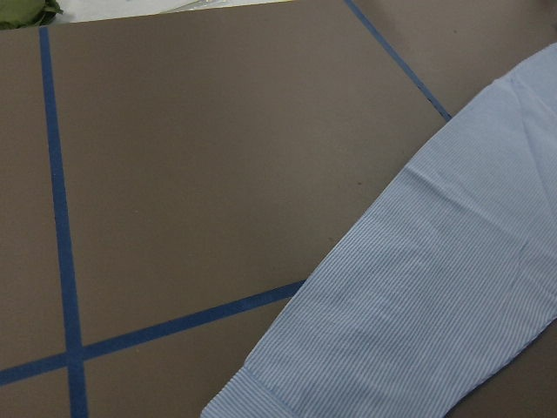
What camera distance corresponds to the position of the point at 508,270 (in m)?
0.34

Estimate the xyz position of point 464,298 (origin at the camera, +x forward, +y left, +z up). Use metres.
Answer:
(0.324, -0.148, -0.070)

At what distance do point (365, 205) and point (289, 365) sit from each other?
0.16 metres

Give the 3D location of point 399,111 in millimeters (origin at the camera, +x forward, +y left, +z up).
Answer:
(450, -134, 110)

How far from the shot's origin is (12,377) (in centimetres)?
25.7

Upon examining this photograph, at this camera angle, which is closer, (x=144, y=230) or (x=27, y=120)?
(x=144, y=230)

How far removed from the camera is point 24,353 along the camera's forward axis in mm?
266

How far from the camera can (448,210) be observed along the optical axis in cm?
37.4

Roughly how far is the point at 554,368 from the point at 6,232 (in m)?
0.43

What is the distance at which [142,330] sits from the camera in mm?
283

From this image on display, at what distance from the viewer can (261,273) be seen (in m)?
0.32

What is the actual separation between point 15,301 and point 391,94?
415 mm

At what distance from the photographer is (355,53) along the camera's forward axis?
0.51m

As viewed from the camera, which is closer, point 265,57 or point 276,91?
point 276,91

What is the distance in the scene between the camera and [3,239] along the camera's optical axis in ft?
1.02

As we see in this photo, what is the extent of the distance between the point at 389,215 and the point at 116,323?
23.9cm

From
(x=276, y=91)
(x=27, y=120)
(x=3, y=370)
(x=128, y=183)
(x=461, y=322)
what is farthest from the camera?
(x=276, y=91)

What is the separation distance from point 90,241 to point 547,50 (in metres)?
0.62

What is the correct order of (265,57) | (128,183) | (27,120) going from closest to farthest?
(128,183) < (27,120) < (265,57)

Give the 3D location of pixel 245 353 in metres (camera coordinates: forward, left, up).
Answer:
(0.282, 0.023, -0.099)

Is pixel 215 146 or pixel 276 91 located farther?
pixel 276 91

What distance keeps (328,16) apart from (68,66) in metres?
0.33

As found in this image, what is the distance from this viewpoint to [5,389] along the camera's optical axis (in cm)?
25.3
